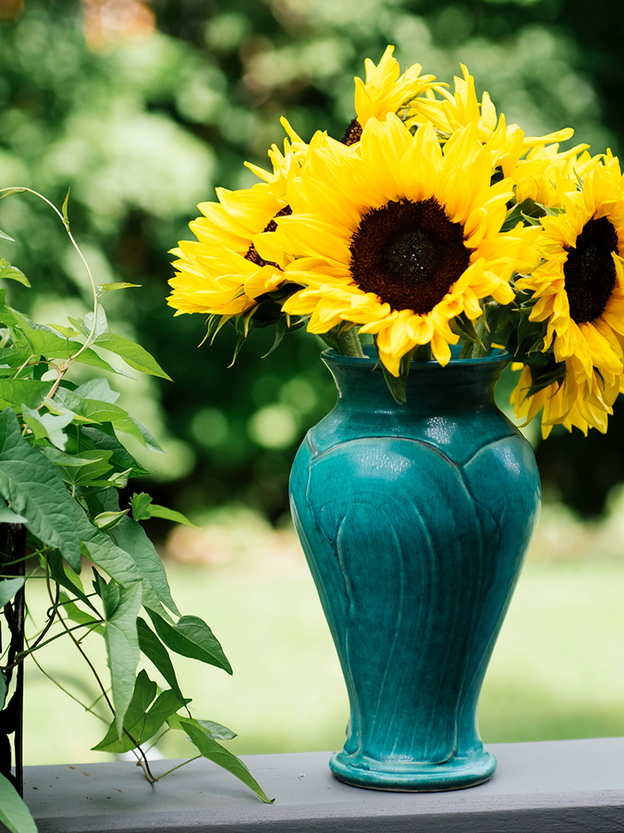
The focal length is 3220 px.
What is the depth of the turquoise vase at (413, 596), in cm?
187.2
